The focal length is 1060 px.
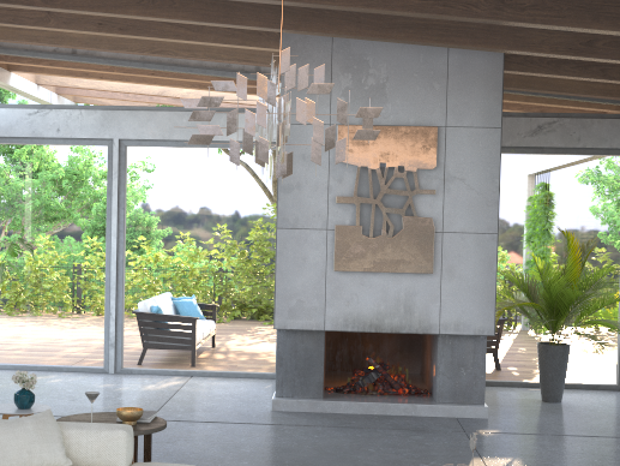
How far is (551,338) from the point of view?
1200 centimetres

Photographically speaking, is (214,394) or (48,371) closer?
(214,394)

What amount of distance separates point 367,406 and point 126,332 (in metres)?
3.48

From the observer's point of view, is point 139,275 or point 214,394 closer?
point 214,394

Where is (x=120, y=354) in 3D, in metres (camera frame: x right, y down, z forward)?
(-2.18, 1.40, 12.09)

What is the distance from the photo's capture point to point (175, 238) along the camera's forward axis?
12.1m

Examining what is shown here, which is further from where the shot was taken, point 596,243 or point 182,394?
point 596,243

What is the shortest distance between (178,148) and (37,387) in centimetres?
313

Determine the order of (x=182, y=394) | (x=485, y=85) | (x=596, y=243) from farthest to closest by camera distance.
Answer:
(x=596, y=243) → (x=182, y=394) → (x=485, y=85)

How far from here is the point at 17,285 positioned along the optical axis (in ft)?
39.9

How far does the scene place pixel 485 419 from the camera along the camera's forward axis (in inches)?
386

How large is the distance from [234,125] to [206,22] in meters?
5.14

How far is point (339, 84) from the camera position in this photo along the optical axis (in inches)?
390

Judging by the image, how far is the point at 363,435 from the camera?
888 centimetres

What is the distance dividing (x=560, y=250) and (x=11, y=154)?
20.8 feet

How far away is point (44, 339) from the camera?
12.2 meters

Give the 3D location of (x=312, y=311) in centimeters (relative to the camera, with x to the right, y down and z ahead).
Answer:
(2, 73, 992)

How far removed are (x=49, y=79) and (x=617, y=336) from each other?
7.03 m

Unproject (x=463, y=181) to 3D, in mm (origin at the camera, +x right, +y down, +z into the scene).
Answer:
(1407, -465, 9873)

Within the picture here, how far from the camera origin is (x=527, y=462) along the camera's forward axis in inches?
316

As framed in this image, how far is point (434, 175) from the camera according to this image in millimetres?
9881

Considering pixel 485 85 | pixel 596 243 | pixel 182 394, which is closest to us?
pixel 485 85

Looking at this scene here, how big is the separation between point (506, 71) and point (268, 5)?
2.52m
